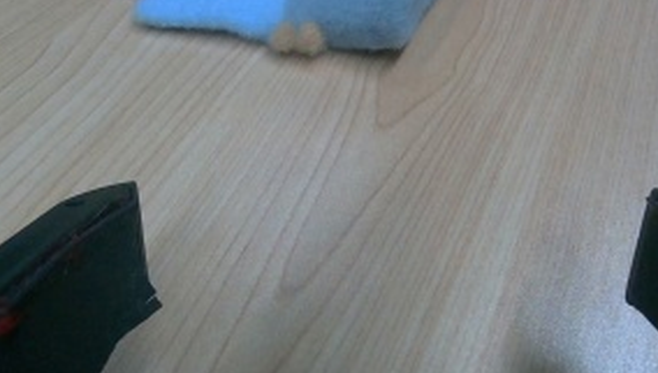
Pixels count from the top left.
[INFO] d(point (610, 112), point (93, 121)) (centimeters): 16.1
[INFO] depth reading for point (610, 112) (centimeters): 14.9
[INFO] point (177, 72)–point (383, 339) distance (centimeters): 11.5
[INFO] distance from camera to point (383, 339) (centimeters): 11.5
[INFO] point (93, 121) camera depth (centimeters): 16.3
[INFO] estimated 3D distance, point (418, 369) to point (96, 105) (centimeters): 13.1
[INFO] farther of point (177, 72) and point (325, 276): point (177, 72)
